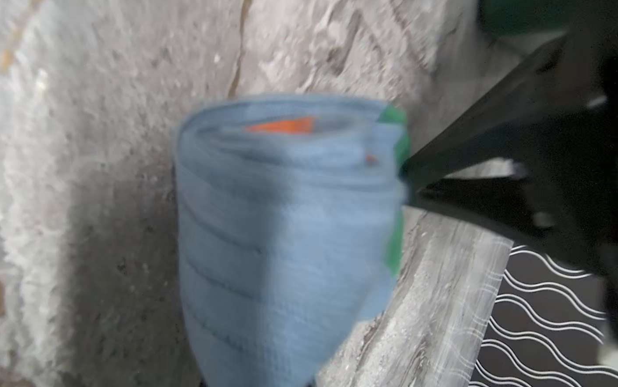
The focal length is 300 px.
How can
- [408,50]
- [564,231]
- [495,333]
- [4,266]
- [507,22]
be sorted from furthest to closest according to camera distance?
[495,333] > [507,22] > [408,50] > [564,231] > [4,266]

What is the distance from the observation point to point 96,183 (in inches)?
2.45

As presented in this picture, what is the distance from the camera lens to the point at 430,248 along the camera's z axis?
9.86 inches

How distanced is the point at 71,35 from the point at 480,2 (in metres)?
0.224

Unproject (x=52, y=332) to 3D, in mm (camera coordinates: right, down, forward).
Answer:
(-62, 32, 62)

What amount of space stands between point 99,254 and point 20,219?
0.018 meters

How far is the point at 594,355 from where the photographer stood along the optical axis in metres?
0.518

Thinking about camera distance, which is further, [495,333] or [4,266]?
[495,333]

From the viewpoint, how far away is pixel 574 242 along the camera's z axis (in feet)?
0.377

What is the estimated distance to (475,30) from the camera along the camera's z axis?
210mm

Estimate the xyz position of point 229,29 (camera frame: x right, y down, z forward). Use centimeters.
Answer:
(-2.3, -4.3, 8.0)

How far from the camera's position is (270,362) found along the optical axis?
2.39 inches

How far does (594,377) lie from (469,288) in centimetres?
29.8

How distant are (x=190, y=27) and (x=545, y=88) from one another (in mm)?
100

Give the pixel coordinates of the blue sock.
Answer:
(282,229)

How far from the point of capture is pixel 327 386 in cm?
17.7

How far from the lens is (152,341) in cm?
8.3

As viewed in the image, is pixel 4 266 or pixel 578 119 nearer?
pixel 4 266
